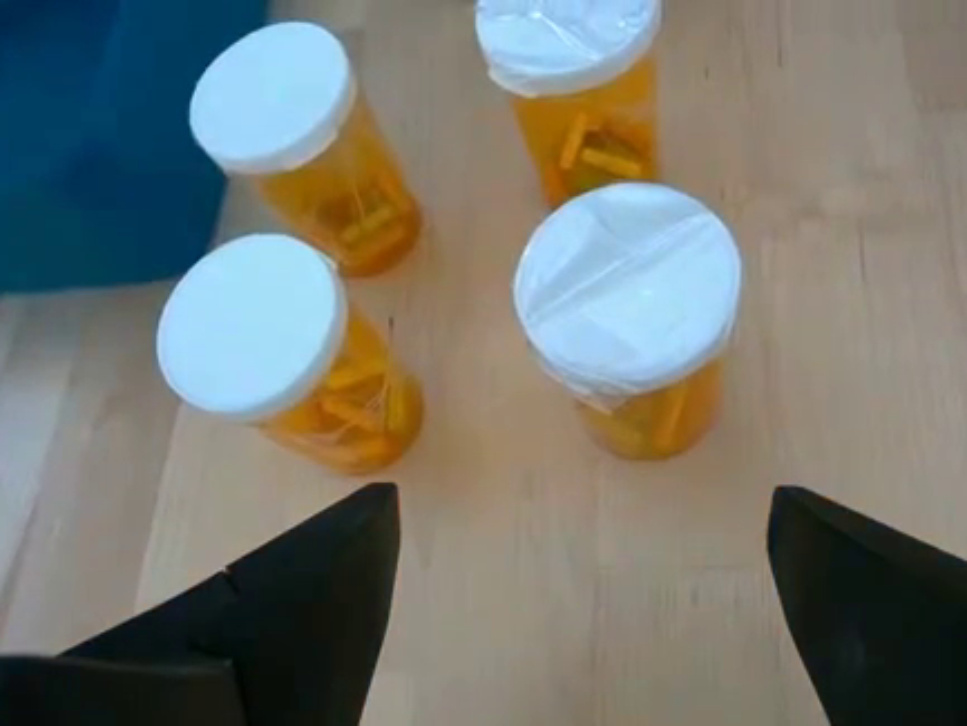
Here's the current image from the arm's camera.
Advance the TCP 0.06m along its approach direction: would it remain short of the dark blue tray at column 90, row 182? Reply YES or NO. YES.
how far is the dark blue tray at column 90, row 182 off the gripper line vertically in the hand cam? In the tool frame, the dark blue tray at column 90, row 182's up/down displacement from the approach line is 0.045m up.
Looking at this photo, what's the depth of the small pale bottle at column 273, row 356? Relative to the camera, the small pale bottle at column 273, row 356 sits at a depth of 0.159m.
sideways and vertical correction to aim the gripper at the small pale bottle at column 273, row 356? The planar move that aligns the end effector with the small pale bottle at column 273, row 356 is 0.064m to the left and 0.011m up.
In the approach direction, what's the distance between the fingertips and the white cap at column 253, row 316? The axial distance from the jaws to the white cap at column 253, row 316 is 0.064m.
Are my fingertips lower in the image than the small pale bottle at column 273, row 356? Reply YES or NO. YES.
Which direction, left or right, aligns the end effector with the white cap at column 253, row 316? Compared with the jaws, the white cap at column 253, row 316 is off to the left.
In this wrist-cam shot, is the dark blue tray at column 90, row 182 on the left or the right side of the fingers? From the hand's current position, the dark blue tray at column 90, row 182 is to the left.
